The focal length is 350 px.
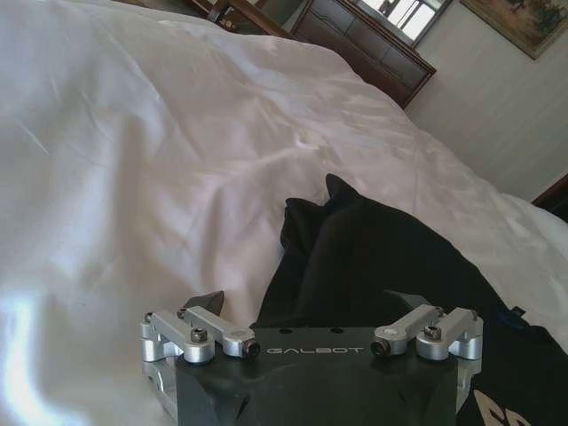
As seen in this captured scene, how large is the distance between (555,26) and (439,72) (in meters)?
0.834

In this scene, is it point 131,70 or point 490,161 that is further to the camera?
point 490,161

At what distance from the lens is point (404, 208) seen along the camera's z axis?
1.702 ft

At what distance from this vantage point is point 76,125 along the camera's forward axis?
9.22 inches

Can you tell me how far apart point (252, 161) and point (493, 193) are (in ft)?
3.918

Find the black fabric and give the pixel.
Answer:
(372, 257)

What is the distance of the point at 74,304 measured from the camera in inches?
6.34

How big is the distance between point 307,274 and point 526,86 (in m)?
3.483

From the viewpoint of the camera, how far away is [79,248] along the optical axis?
0.179 m

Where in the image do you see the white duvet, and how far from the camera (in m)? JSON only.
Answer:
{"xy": [133, 177], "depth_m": 0.242}

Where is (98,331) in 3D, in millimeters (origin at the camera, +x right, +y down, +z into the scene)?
(-88, 53, 163)

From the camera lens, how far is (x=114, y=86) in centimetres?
27.2

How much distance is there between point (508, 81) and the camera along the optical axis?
9.520 feet

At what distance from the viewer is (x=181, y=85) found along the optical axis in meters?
0.347

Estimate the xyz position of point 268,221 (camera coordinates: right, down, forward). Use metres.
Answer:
(-0.014, 0.003, 0.288)

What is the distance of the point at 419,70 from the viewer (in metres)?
2.661

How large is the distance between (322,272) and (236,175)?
11.4cm

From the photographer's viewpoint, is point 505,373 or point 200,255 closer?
point 200,255
